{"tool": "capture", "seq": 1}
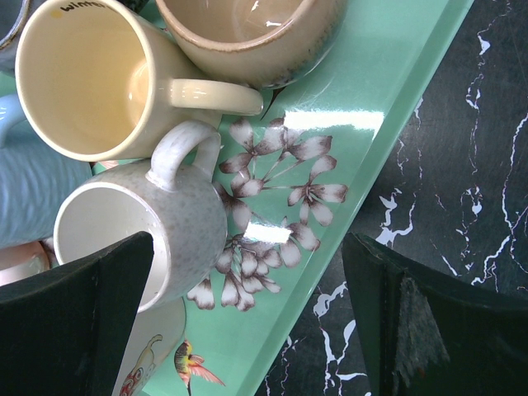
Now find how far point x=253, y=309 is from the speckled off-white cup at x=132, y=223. 11.7 cm
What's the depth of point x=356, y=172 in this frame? 22.9 cm
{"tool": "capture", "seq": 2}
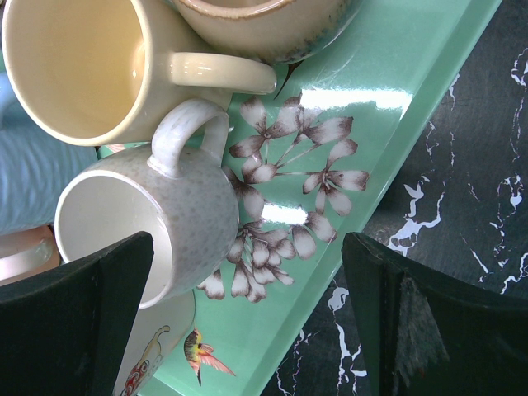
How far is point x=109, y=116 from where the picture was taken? 19.7 cm
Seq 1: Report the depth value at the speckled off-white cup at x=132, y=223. 24.0 cm
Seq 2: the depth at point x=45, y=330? 7.3 cm
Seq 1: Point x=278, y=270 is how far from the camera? 25.5 cm
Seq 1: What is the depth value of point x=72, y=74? 19.1 cm
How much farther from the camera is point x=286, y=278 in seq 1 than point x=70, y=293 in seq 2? 17.2 cm
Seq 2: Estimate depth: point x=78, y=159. 23.9 cm
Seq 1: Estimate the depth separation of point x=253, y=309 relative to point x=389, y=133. 5.3 cm
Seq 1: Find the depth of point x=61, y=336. 7.8 cm
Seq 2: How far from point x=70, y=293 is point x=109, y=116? 14.4 cm
